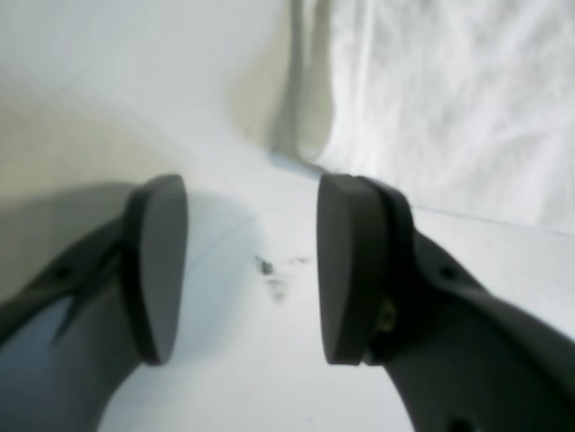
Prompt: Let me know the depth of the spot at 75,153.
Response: approximately 107 mm

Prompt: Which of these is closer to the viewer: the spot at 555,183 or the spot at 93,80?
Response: the spot at 93,80

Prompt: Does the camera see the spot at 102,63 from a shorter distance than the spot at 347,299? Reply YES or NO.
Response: NO

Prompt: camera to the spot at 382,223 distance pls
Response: approximately 84 mm

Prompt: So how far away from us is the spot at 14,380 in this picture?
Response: approximately 59 mm

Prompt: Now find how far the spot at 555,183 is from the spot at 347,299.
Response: approximately 152 mm

